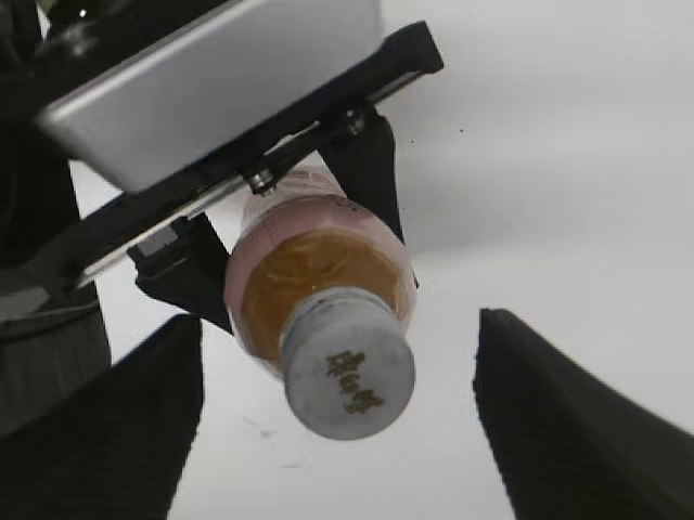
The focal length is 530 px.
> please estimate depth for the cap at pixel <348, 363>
The cap at pixel <348, 363> sits about 0.112 m away.
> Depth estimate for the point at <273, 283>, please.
0.152 m.
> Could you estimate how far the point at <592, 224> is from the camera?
Around 0.348 m.
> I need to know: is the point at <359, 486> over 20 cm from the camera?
Yes.
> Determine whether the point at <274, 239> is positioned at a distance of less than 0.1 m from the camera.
No.
